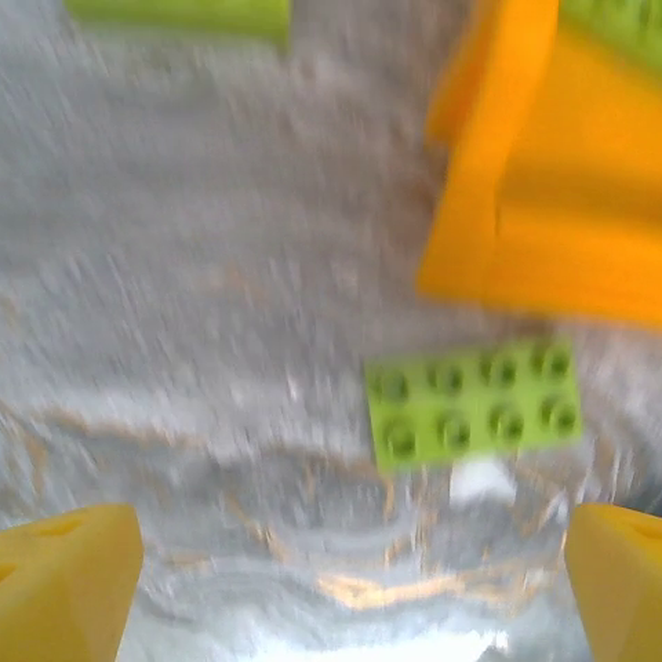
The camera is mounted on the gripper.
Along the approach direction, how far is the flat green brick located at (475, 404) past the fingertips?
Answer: approx. 0.067 metres
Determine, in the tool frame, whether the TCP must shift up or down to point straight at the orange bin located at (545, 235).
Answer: up
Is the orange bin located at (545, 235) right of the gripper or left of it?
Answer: right
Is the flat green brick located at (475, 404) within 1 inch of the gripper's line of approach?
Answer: no
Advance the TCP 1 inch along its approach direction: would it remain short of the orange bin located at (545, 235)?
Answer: yes
